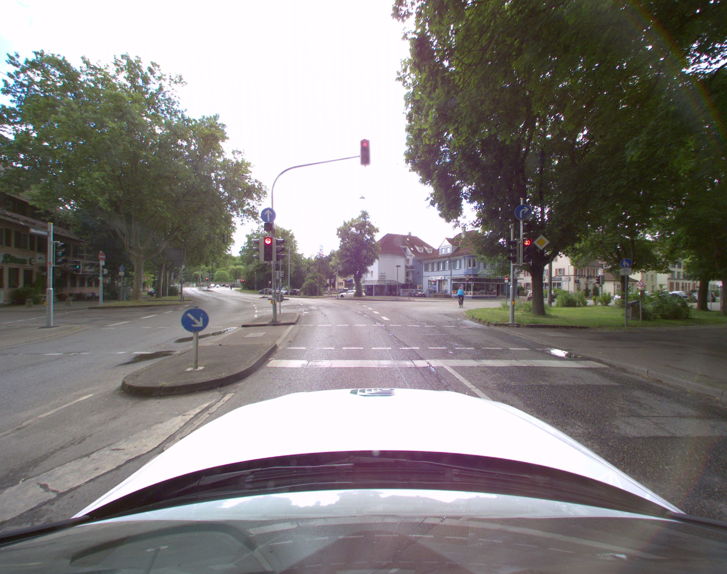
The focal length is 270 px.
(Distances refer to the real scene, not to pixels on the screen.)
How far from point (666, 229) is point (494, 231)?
13.5 m

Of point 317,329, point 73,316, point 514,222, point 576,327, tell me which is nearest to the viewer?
point 317,329

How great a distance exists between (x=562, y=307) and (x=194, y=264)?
214 feet

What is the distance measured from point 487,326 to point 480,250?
547 cm

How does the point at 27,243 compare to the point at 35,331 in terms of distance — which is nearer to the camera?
the point at 35,331

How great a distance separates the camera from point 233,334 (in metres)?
8.88

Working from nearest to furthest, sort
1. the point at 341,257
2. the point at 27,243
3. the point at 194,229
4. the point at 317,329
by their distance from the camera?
1. the point at 317,329
2. the point at 27,243
3. the point at 194,229
4. the point at 341,257

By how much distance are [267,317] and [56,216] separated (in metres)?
26.0

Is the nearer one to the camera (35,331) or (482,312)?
(35,331)

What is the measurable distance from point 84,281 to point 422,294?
4626cm

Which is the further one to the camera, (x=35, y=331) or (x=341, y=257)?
(x=341, y=257)

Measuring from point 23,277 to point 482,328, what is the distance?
34.9 meters

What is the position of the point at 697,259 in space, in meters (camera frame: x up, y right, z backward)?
(1.68, 22.03, -18.23)

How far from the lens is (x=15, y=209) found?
22.8 metres

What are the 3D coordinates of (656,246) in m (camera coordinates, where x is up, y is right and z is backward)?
(3.70, 27.98, -26.41)

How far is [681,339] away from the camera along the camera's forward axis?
846 centimetres

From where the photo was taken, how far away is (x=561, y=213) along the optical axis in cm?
1065

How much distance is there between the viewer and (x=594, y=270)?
173 feet

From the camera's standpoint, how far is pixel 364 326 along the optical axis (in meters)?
10.4

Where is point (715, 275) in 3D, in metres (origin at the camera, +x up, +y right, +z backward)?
(0.63, 22.05, -17.29)

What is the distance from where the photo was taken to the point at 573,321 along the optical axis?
41.8 feet

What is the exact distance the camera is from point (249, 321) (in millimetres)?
12703

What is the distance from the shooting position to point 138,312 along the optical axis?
18221mm
